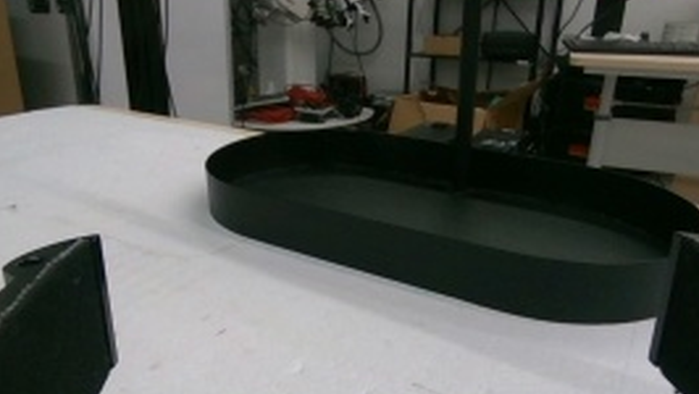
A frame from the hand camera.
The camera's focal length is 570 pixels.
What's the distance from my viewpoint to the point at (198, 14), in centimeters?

That's 256.2 centimeters.

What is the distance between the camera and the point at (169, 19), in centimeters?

It's 243.1 centimeters away.

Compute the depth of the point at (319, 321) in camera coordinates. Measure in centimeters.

24.6 centimeters from the camera.

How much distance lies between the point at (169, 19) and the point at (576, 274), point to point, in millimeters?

roughly 2479 millimeters

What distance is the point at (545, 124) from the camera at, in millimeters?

2616 millimeters.

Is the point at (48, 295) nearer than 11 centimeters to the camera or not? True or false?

True

